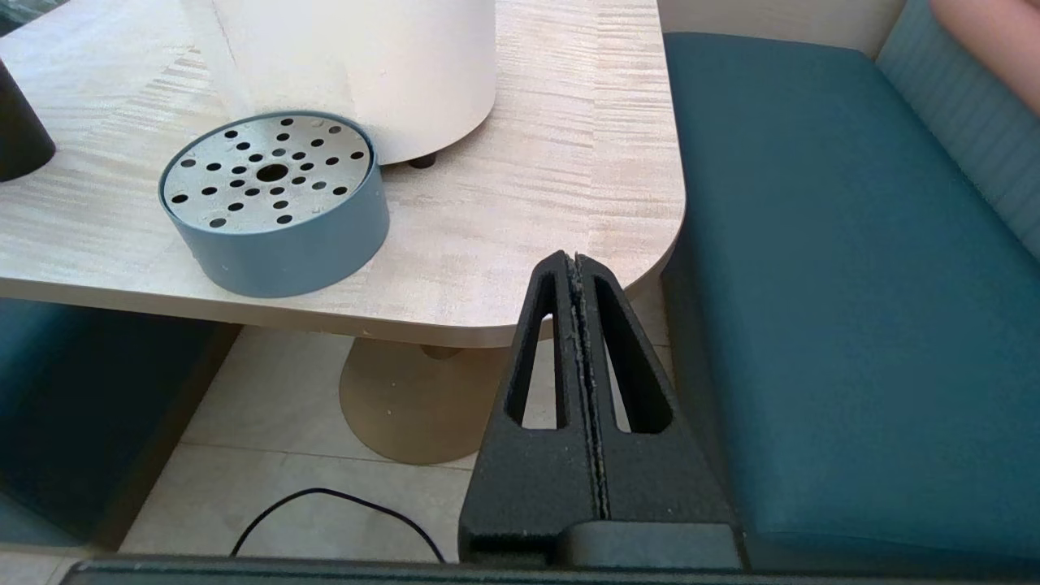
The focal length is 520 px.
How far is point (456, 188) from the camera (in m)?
0.37
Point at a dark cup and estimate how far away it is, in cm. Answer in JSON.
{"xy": [27, 145], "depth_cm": 36.3}
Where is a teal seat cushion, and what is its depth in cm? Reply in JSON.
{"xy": [854, 275], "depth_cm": 75.3}
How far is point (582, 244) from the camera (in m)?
0.34
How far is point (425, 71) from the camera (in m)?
0.33
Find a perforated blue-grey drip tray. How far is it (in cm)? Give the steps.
Position in the image: (272, 197)
Edges: (181, 235), (379, 173)
Size in pixels = sqrt((379 - 181)**2 + (235 - 173)**2) = 207 px
True size ~ 11.0 cm
Distance = focal length * true size / size in pixels = 520 * 11.0 / 207 = 27.6 cm
